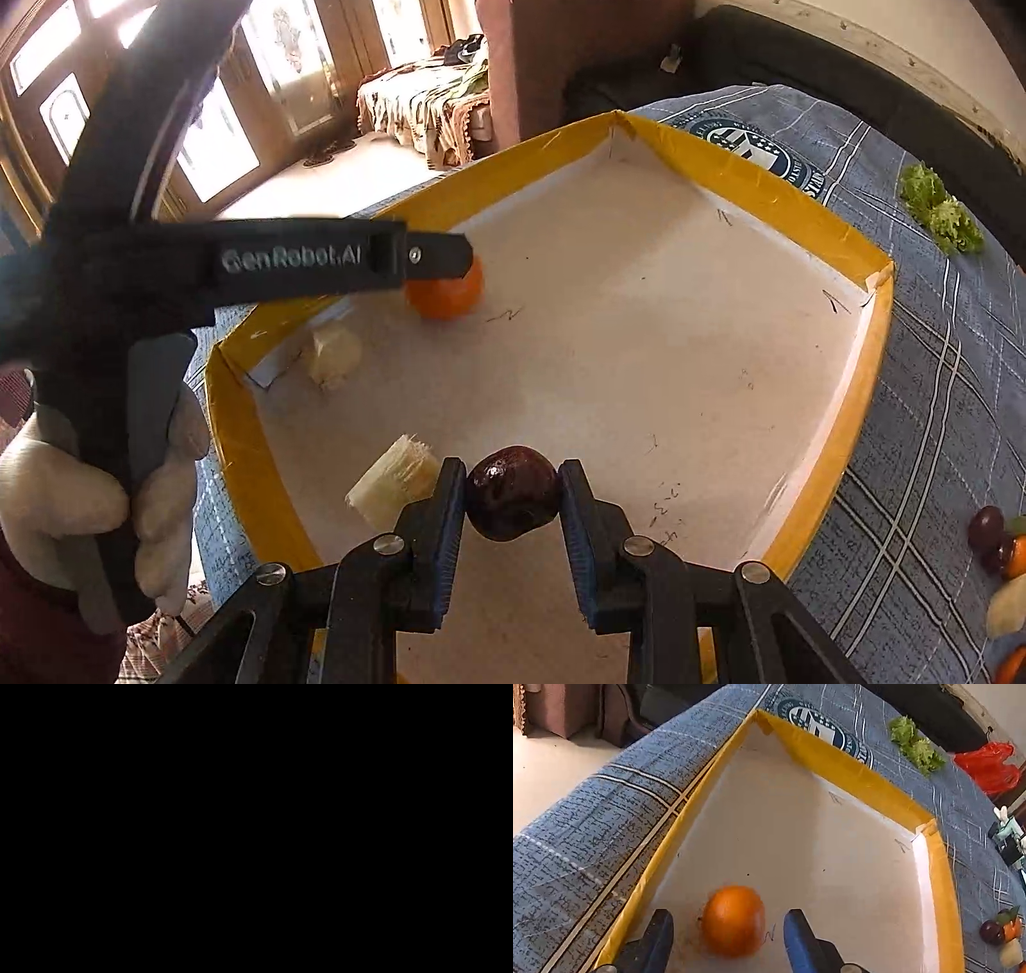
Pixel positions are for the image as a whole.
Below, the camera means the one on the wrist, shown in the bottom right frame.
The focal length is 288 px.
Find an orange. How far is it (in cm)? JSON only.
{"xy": [734, 921], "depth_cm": 13.0}
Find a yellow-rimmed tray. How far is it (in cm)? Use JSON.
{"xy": [848, 769], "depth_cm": 26.1}
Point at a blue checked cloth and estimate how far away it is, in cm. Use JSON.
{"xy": [544, 892], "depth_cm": 12.5}
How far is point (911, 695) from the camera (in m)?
1.145
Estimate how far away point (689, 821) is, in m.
0.166
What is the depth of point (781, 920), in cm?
17.4
